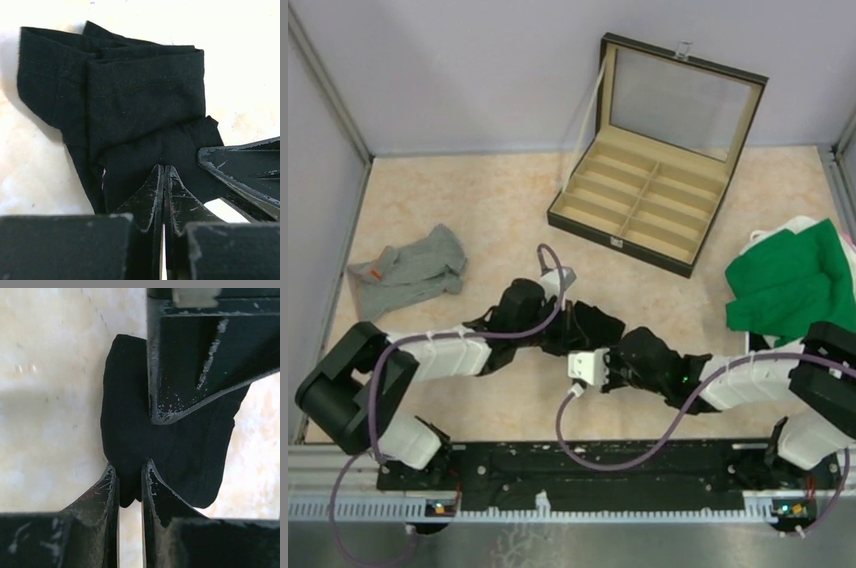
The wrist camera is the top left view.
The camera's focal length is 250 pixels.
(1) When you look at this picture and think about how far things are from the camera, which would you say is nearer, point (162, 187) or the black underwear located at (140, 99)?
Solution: Point (162, 187).
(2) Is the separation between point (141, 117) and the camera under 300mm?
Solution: Yes.
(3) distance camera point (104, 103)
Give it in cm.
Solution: 13.8cm.
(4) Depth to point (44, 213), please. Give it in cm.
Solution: 14.9cm.
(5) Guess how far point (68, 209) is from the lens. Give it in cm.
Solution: 15.4cm.
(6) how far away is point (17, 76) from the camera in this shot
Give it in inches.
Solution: 5.2in.
